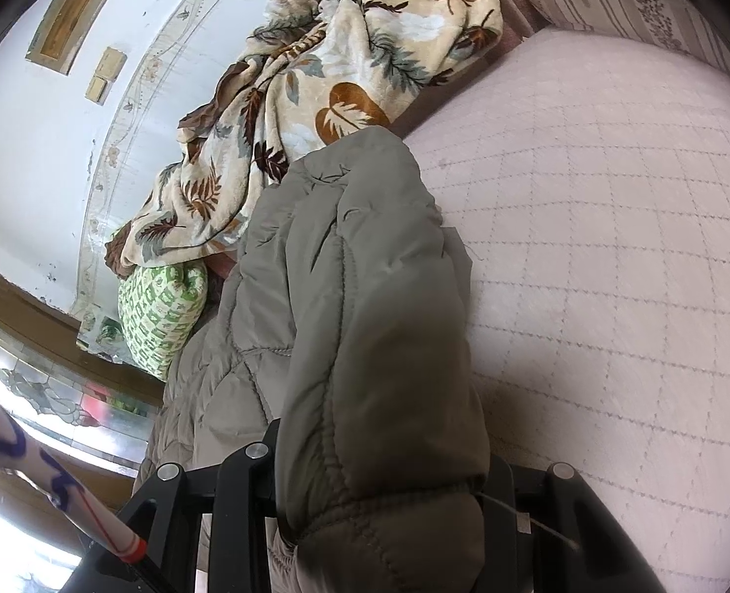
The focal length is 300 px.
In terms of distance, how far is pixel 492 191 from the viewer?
243 millimetres

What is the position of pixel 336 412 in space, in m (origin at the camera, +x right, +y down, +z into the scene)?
(-0.007, 0.030, 0.075)

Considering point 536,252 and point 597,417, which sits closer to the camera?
point 597,417

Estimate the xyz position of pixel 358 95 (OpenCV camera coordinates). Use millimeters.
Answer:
(-9, -294, 371)

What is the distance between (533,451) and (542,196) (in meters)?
0.184

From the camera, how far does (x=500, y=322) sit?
0.191 m

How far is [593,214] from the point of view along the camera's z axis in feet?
0.530

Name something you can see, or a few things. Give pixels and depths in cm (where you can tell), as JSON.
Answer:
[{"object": "stained-glass window", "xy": [47, 398]}, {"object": "bed cover", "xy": [613, 270], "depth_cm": 14.0}]

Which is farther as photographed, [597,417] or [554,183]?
[554,183]

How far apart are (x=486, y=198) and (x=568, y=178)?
79mm

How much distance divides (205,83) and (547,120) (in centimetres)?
75.2

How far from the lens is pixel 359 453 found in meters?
0.066

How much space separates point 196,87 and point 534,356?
86.5 cm

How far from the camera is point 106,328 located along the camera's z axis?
0.873 meters

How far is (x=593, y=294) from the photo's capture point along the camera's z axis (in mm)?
146

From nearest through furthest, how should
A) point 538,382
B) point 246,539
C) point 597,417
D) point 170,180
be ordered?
1. point 246,539
2. point 597,417
3. point 538,382
4. point 170,180

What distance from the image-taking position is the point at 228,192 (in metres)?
0.499

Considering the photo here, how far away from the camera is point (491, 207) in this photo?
0.238 metres
